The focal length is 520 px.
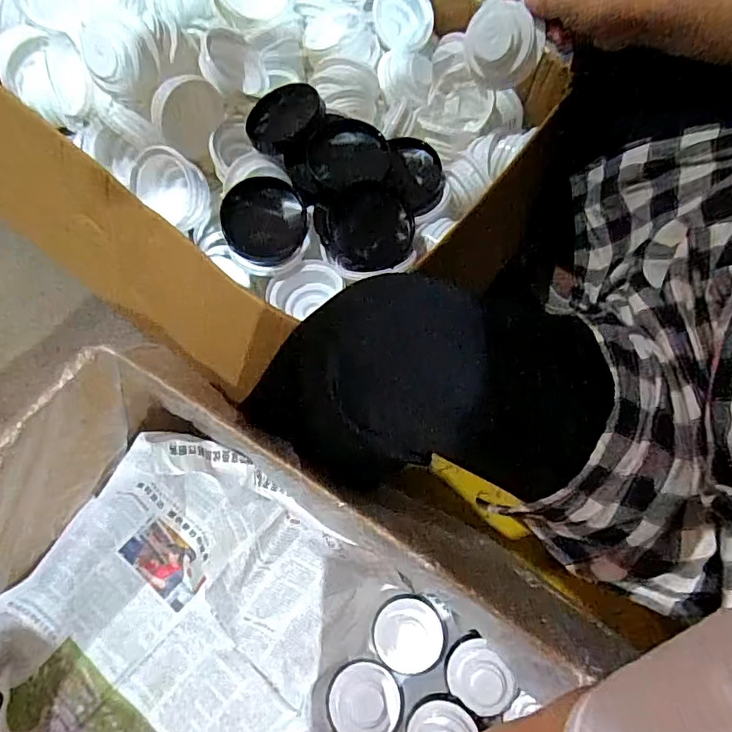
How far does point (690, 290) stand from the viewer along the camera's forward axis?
1.325 ft

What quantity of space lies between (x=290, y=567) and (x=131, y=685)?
8.97 inches

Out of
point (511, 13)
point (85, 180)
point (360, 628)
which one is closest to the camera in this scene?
point (511, 13)

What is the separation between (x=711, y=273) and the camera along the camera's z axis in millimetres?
394

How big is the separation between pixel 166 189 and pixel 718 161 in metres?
0.55

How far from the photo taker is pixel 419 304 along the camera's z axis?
2.001 feet

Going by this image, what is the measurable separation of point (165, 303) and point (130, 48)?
0.25 m

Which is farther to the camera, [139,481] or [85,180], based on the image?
[139,481]

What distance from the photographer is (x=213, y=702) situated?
1.972 ft

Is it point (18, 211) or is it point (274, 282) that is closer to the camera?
point (274, 282)

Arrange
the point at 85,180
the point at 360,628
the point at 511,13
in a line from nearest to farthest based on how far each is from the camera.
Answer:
the point at 511,13 < the point at 85,180 < the point at 360,628

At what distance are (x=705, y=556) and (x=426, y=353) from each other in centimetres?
35.0

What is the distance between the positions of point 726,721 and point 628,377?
20.7 cm

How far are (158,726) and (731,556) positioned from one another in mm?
612

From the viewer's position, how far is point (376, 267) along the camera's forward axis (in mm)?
510

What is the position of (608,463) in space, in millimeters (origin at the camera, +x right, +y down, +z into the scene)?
(165, 66, 353)

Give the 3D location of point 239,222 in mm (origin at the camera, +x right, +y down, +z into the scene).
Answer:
(-128, -146, 534)

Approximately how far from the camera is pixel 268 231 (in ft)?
1.78

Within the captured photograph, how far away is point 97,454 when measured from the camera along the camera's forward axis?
0.57m

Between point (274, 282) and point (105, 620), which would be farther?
point (105, 620)

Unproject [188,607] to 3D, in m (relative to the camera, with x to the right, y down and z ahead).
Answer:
(-0.219, 0.298, 0.639)

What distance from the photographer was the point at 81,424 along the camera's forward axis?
52.0 cm

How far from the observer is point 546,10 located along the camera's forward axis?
0.50 meters
